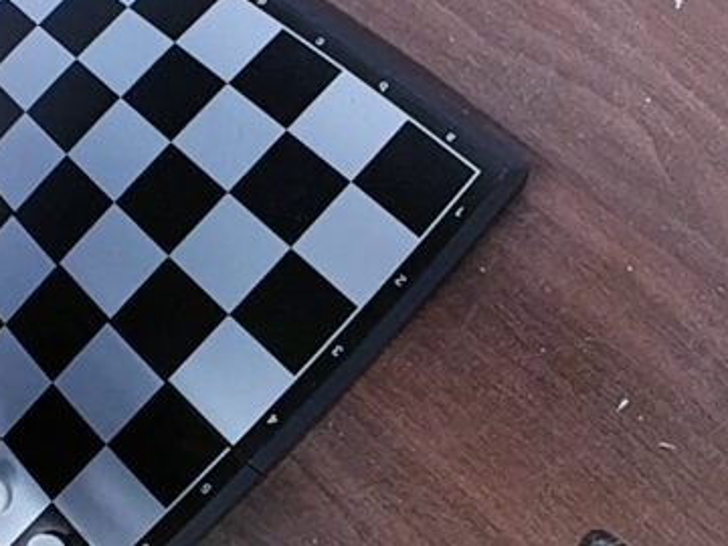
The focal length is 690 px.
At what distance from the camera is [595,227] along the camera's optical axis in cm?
25.0

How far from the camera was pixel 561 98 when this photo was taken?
26.2 centimetres

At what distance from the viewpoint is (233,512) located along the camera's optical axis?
236mm

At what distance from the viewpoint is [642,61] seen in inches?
10.36

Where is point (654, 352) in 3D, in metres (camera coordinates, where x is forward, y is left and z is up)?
(0.239, -0.108, -0.030)

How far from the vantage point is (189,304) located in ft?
0.774

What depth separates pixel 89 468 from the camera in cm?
22.5

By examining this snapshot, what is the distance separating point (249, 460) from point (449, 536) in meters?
0.075

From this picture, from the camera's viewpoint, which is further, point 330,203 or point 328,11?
point 328,11

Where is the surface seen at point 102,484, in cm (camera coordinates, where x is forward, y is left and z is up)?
(22.4, 9.0, -7.7)

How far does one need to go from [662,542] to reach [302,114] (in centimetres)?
20.7

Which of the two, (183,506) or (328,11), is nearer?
(183,506)

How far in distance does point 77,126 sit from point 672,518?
274 mm

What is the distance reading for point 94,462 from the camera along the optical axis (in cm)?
22.6

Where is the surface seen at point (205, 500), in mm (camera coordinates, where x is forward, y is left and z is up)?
(221, 52, -78)

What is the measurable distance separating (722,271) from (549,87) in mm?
100

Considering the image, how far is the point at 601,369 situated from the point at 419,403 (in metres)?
0.067

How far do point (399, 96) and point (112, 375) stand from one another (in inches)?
5.74

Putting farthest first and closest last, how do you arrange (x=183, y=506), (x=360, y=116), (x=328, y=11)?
(x=328, y=11) > (x=360, y=116) > (x=183, y=506)

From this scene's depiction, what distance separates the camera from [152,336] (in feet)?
0.768

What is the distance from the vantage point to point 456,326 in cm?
24.5

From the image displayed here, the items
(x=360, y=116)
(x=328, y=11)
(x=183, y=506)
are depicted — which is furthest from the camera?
(x=328, y=11)
